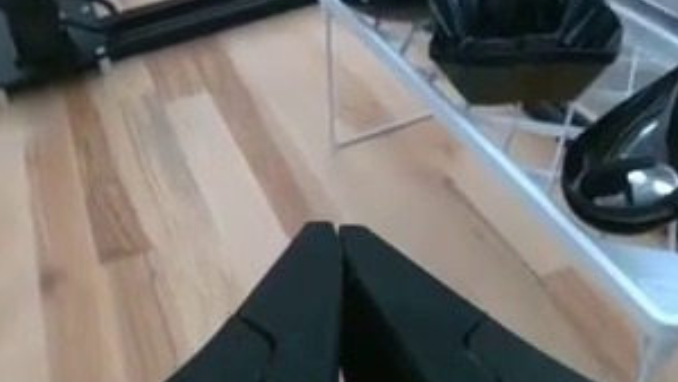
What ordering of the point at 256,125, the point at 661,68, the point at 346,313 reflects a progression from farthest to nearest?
1. the point at 256,125
2. the point at 661,68
3. the point at 346,313

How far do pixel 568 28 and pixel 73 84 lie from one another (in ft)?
1.596

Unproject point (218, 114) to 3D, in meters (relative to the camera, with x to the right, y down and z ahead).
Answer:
(-0.106, -0.067, 0.629)

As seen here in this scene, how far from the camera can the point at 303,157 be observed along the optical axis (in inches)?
22.70

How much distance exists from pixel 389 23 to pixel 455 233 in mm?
152

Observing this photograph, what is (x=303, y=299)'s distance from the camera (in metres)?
0.080

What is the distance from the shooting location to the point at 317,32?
72.9cm

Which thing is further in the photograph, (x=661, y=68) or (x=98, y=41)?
(x=98, y=41)

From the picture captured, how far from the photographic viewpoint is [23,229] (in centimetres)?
53.3

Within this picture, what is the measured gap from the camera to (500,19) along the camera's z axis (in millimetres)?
385

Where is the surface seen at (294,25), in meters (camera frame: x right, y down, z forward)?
(-0.046, -0.169, 0.739)

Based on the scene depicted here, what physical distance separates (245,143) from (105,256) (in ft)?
0.493

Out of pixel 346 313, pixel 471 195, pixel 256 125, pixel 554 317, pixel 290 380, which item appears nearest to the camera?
pixel 290 380

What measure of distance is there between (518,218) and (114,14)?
480 mm

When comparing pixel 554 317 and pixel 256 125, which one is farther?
pixel 256 125

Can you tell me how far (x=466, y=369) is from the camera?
0.066 meters

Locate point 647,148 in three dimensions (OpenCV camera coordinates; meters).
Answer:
(0.119, -0.017, 0.296)

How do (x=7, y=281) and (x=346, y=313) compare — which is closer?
(x=346, y=313)

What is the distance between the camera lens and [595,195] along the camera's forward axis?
11.48 inches

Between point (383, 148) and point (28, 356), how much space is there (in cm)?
29.4

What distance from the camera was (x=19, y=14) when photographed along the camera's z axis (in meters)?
0.650

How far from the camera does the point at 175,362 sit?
433mm

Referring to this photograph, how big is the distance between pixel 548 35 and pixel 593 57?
5.2cm
